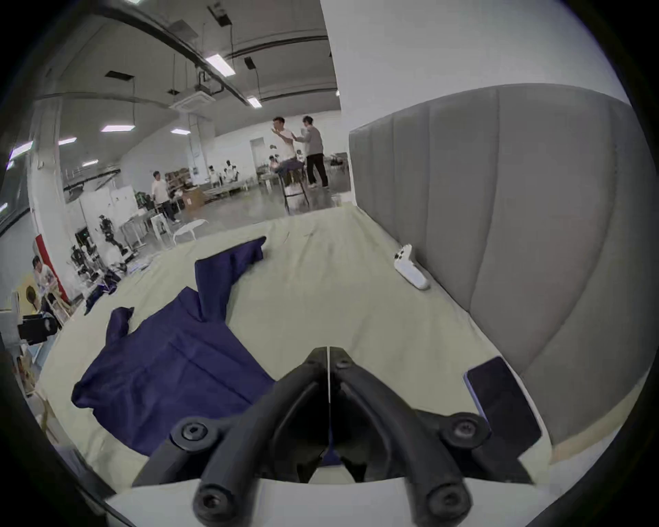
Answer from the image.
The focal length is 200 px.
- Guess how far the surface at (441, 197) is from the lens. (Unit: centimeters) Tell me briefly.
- From the lens, the surface at (441, 197) is about 31.3 centimeters away.
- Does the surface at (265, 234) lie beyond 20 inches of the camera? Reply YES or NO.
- YES.
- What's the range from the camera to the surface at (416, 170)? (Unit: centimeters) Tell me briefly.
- The surface at (416, 170) appears at a camera distance of 36.7 centimeters.
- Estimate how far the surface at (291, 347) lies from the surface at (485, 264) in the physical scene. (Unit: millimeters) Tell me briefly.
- The real-world distance between the surface at (485, 264) and the surface at (291, 347) is approximately 350 millimeters.
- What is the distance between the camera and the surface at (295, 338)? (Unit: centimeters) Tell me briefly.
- The surface at (295, 338) has a depth from the camera of 32.8 centimeters.
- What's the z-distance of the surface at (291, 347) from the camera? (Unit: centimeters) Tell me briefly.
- The surface at (291, 347) has a depth from the camera of 31.2 centimeters.
